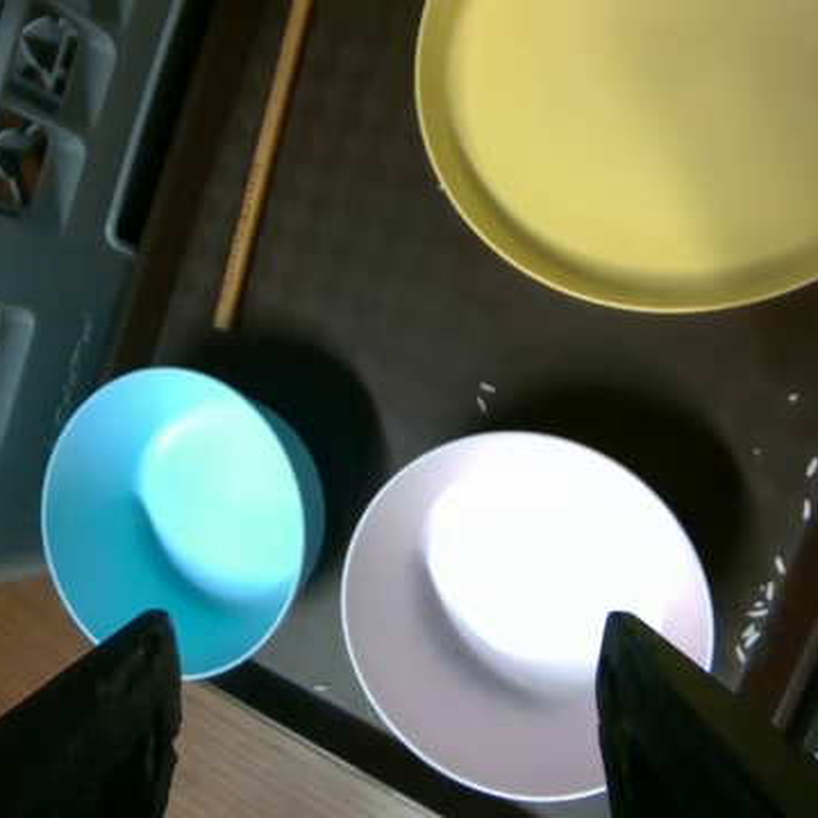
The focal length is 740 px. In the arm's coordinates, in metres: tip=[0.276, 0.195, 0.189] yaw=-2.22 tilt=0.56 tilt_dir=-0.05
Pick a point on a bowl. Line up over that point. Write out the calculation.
Bowl: at (514, 541)
Where the gripper would land: (549, 514)
Error right in the picture ≈ -0.014 m
Error up in the picture ≈ -0.010 m
Picture right, in the arm's axes = (cos(yaw), sin(yaw)) = (cos(-2.22), sin(-2.22)) = (-0.605, -0.797)
Picture up, in the arm's axes = (-sin(yaw), cos(yaw)) = (0.797, -0.605)
Move = error right × picture right + error up × picture up = -0.014 × (-0.605, -0.797) + (-0.010) × (0.797, -0.605) = (0.000, 0.017) m
Goal = tip + move = (0.276, 0.195) + (0.000, 0.017) = (0.276, 0.212) m
Length of the move = √(0.000² + 0.017²) = 0.017 m
Lined up before the move (within 0.02 m)? 0.017 < 0.02, so yes
